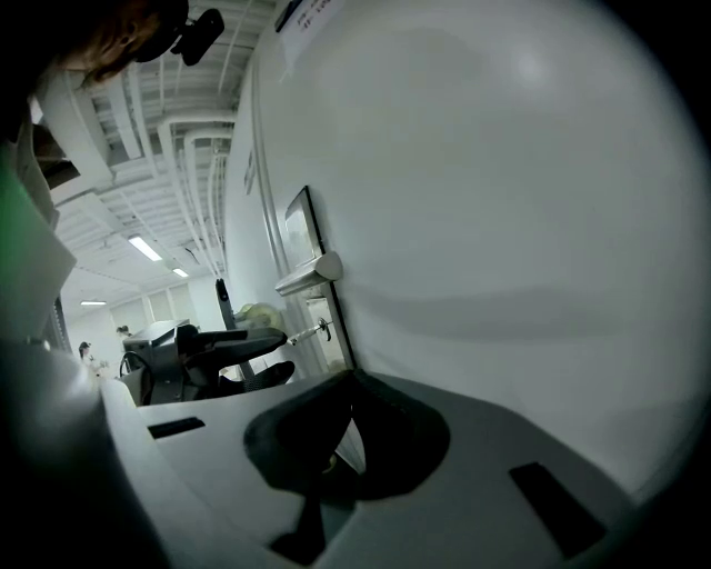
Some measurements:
Is the spot at pixel (460, 182) further back in the scene than the spot at pixel (292, 156)? (yes/no) Answer: No
Tell me: the spot at pixel (453, 187) or the spot at pixel (398, 195), which is nearer the camera? Answer: The spot at pixel (453, 187)
What distance is the spot at pixel (277, 145) from the camera at? Answer: Approximately 241 mm
Judge whether the spot at pixel (306, 140) lies more than 400 mm away from the camera. (yes/no) Answer: No
depth from camera for the spot at pixel (313, 196) Answer: Approximately 202 mm
how far is it the spot at pixel (453, 187) to the spot at pixel (398, 195) Answer: Approximately 44 mm
Can you estimate how far the spot at pixel (460, 182) is from the spot at pixel (306, 140)? Answer: Approximately 213 mm
